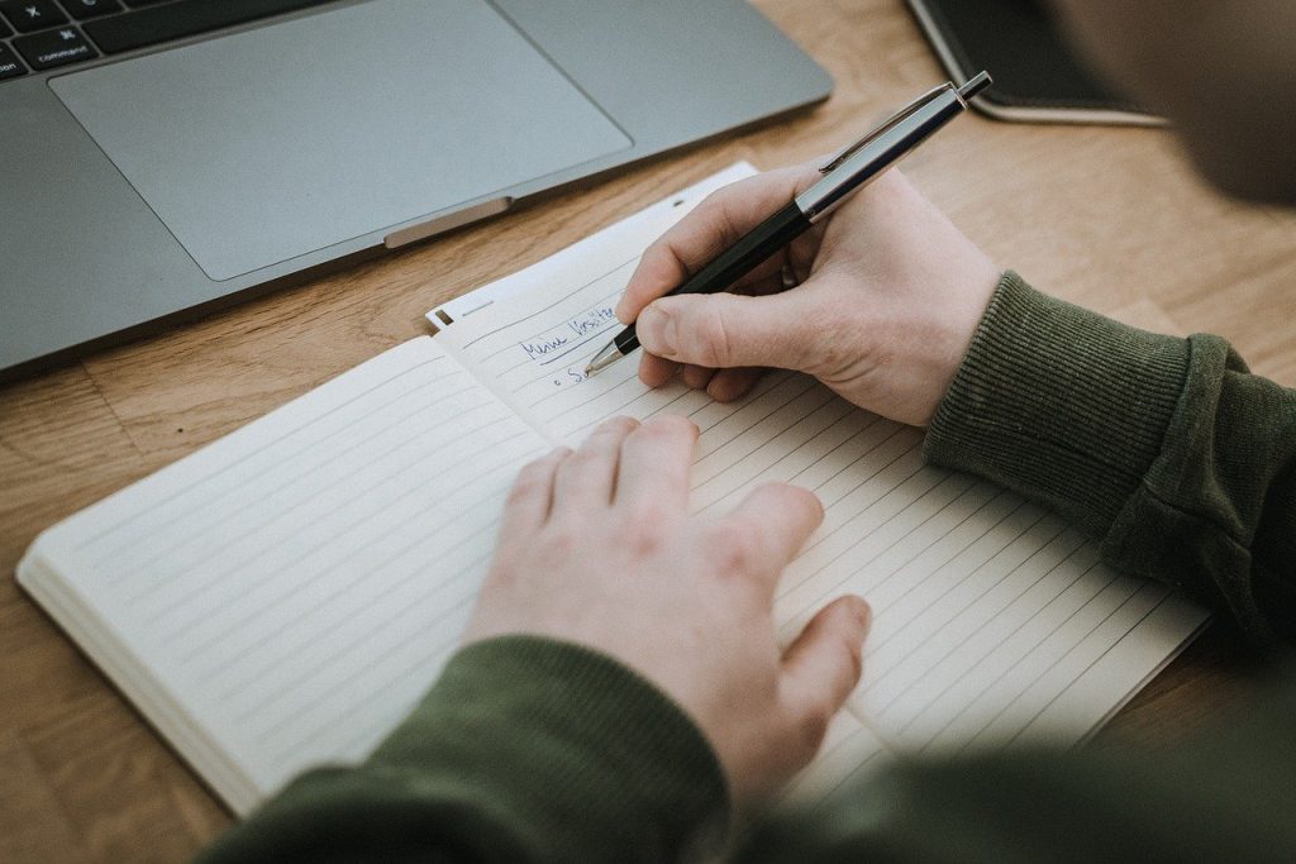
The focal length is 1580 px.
Say the depth of the open notebook at 418,492. (in cm) It's about 41.1 cm away.
Depth to the pen clip, please. (in cm) Somewhere near 43.6 cm.
Which one is closer up, the spot at pixel 447,100 or the sweater cuff at 1059,402? The sweater cuff at 1059,402, it seems.
Can you tell how far the pen at 818,197 is from the camera, in cm? I'd say 43.7 cm.
I'd like the distance from the camera to the spot at pixel 214,289. (in cm) Roughly 44.2 cm from the viewpoint.
So how far away from us is the spot at pixel 632,119 in this picture, in cm? Its depth is about 51.0 cm.
